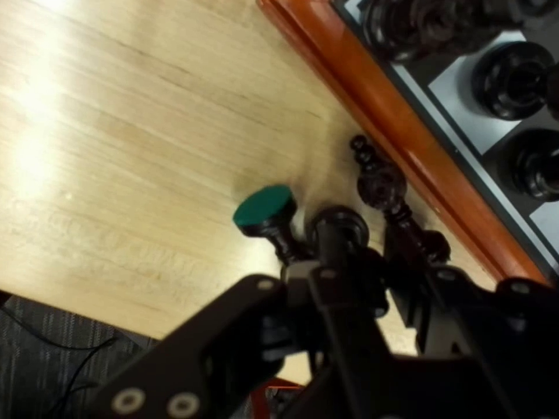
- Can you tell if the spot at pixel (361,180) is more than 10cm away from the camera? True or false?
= True.
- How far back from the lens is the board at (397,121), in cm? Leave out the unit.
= 17.6
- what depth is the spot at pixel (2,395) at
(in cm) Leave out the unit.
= 135.5
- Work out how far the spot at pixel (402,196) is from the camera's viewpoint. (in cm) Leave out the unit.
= 18.4
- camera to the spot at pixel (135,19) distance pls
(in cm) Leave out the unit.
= 17.3
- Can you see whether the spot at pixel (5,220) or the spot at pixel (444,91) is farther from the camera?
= spot at pixel (5,220)
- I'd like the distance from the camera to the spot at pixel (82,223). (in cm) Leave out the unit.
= 19.9
